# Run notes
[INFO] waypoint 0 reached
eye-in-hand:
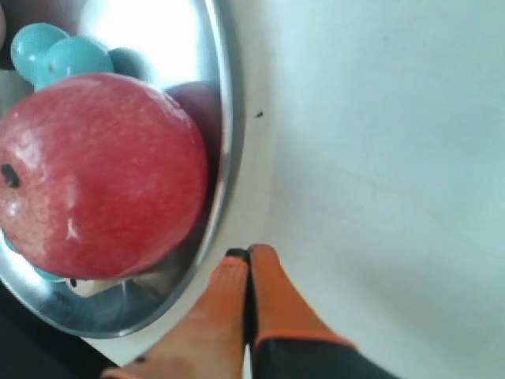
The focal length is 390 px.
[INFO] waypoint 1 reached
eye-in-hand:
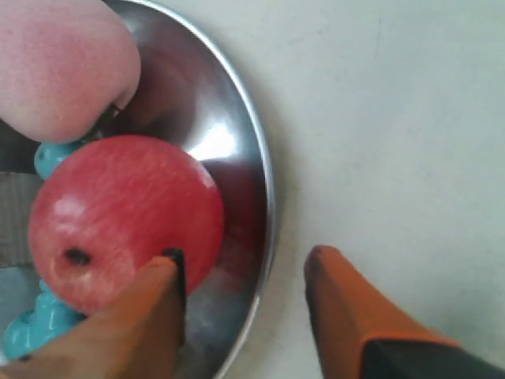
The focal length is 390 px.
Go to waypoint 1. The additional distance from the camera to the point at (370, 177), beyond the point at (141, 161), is 3.4cm.
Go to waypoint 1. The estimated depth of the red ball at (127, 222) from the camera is 13.4cm.
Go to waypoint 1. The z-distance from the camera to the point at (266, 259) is 18.1cm.
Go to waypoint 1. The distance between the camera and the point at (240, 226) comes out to 18.7cm.
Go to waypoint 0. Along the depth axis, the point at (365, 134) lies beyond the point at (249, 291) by 4.0cm.
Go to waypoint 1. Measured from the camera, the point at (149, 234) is 13.7cm away.
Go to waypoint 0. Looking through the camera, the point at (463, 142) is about 11.8cm away.
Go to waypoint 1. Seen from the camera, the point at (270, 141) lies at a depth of 19.4cm.
